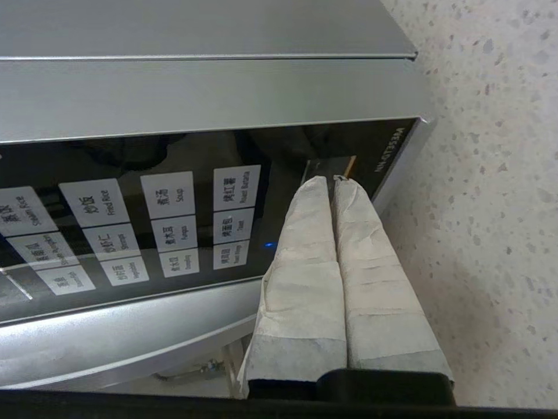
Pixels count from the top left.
- the glossy button panel near 112,227 z distance from camera: 4.6 inches.
- straight-line distance point 205,283 to the glossy button panel near 112,227: 2.4 inches.
- point 43,87/point 78,369 closer to camera: Point 43,87.
- farther target (point 422,285, point 358,48): Point 422,285.
- closer to viewer point 205,283 vs point 214,50: Point 214,50.
- point 206,262 depth: 6.0 inches.
- point 358,48 → point 78,369 length: 6.2 inches.
